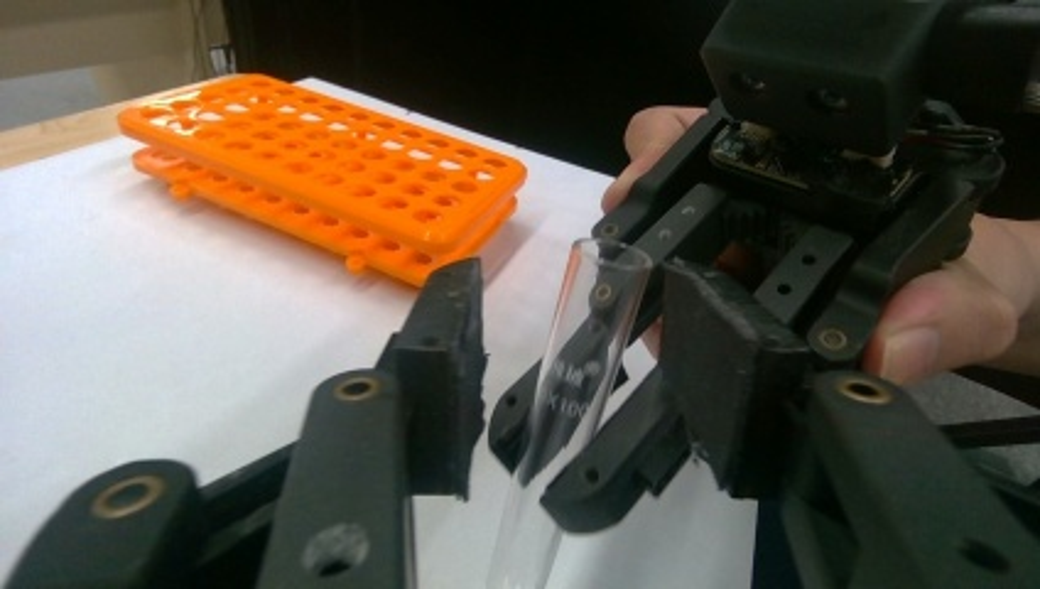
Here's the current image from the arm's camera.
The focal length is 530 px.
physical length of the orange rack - 24.8 centimeters
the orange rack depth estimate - 31.1 centimeters
